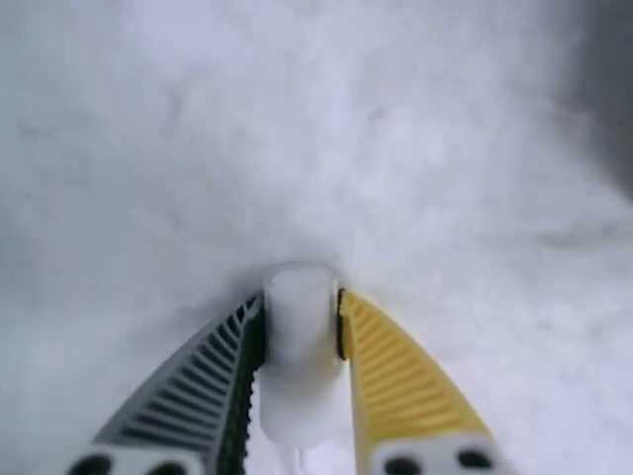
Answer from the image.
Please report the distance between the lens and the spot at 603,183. 12.4 centimeters
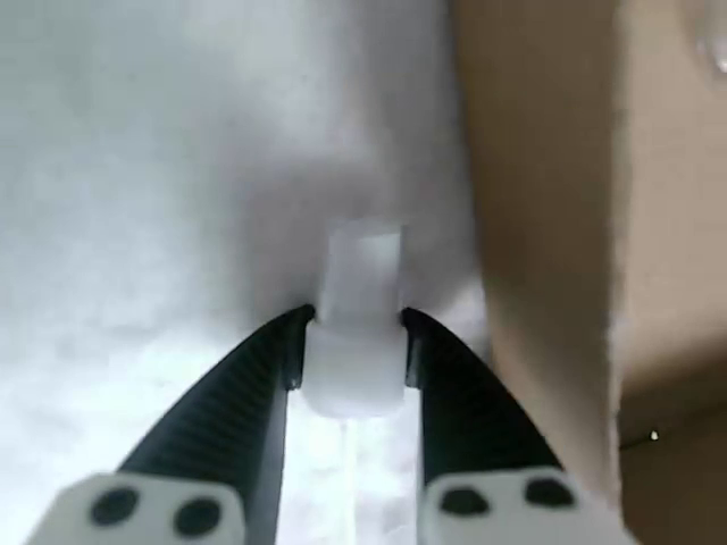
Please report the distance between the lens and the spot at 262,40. 11.7 centimeters
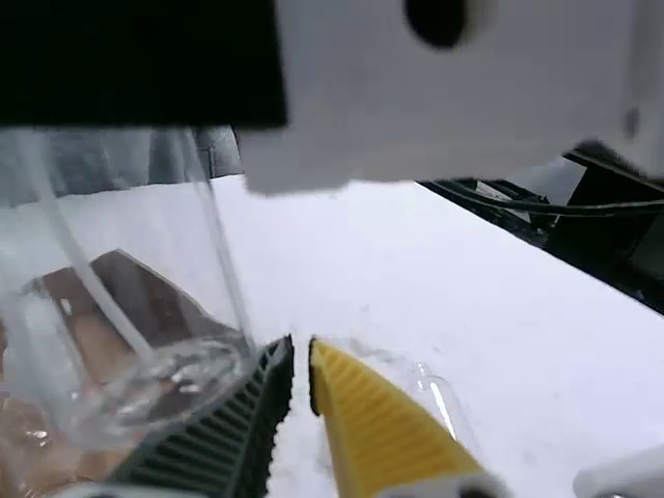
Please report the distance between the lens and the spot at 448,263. 56.8 centimeters
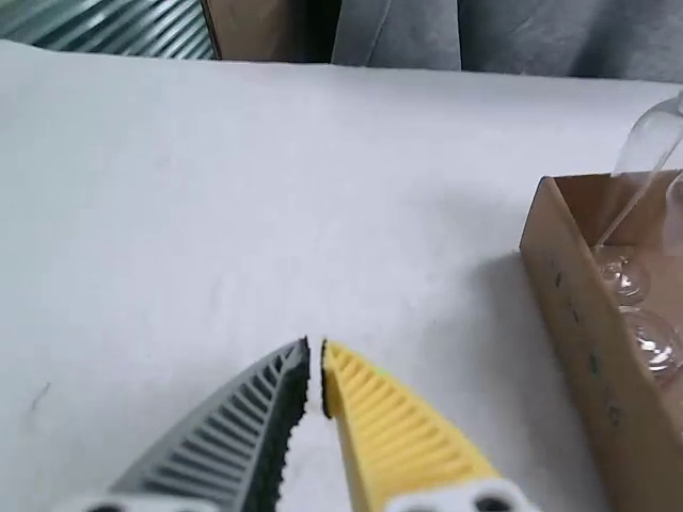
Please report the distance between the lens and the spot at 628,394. 17.5 centimeters
